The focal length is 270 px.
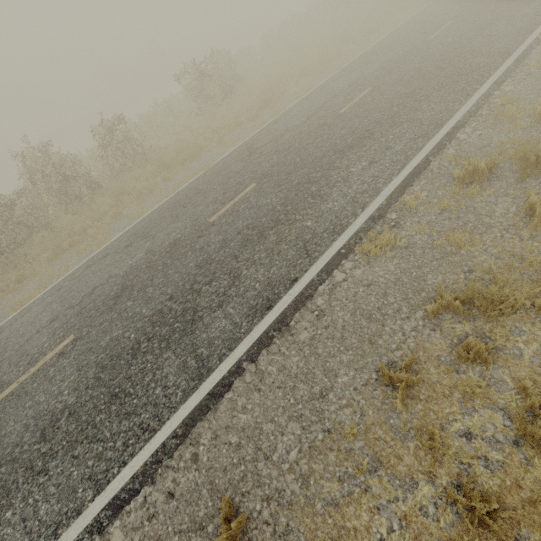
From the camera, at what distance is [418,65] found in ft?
30.6

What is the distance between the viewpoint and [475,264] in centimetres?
400

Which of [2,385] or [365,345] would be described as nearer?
[365,345]

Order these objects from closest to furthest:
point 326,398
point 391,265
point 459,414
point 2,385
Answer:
1. point 459,414
2. point 326,398
3. point 391,265
4. point 2,385

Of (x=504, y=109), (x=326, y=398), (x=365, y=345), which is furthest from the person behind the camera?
(x=504, y=109)

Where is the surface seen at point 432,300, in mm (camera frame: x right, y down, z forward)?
(2140, 397, 3576)

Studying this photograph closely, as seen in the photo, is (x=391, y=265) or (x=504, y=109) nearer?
(x=391, y=265)

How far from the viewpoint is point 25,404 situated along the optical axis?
16.7 feet

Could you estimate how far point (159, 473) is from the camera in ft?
11.8

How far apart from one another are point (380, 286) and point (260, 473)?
3.09 metres

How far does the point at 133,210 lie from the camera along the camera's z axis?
10.8 m

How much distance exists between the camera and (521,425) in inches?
99.0

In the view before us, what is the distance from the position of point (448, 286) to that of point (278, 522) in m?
3.64

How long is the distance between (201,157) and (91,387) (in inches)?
405

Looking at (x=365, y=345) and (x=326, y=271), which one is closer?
(x=365, y=345)

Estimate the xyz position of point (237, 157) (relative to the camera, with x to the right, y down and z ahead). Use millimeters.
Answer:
(-1186, -4113, 9859)

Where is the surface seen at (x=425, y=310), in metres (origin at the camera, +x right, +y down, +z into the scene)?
(2.19, 0.57, 3.81)

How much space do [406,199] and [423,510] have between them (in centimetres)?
487

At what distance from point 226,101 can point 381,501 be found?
19.2 m

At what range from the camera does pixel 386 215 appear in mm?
5316

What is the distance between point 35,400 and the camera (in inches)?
200

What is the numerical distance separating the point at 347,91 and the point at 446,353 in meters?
10.3
